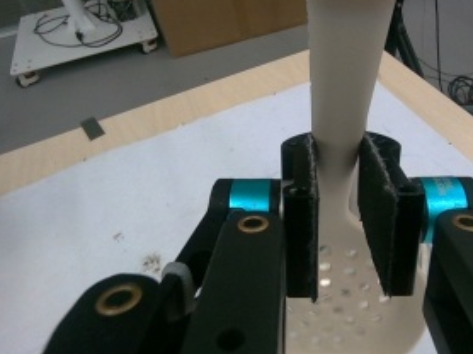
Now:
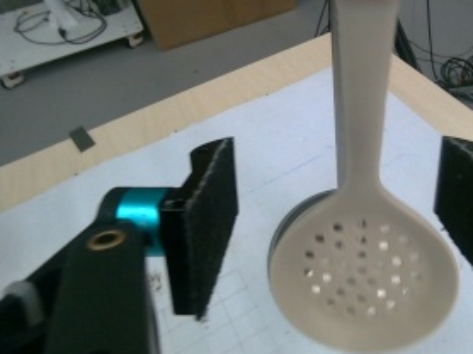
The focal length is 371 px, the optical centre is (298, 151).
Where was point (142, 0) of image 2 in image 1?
[158, 8]
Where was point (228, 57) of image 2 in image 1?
[239, 66]
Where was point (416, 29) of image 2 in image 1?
[424, 48]
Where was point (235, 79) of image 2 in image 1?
[244, 78]
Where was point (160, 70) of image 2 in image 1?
[172, 76]
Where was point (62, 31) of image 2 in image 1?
[79, 34]
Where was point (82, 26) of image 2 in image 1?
[99, 30]
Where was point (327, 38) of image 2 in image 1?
hidden
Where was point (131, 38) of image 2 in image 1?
[146, 44]
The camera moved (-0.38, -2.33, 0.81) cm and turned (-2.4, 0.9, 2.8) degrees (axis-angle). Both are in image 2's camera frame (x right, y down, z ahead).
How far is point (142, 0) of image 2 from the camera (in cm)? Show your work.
In image 1: (158, 8)
Lens distortion: small
With the camera's turn undone = (158, 8) rotated by (2.4, -0.9, -2.8) degrees = (141, -4)
Parallax in y = -4 - 0 = -4 px, too small to triangulate
Depth by eye ≈ 167.2 cm
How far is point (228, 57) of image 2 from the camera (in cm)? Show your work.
In image 1: (239, 66)
Lens distortion: small
With the camera's turn undone = (239, 66) rotated by (2.4, -0.9, -2.8) degrees = (228, 52)
Parallax in y = 52 - 57 = -5 px, too small to triangulate
Depth by eye ≈ 174.8 cm
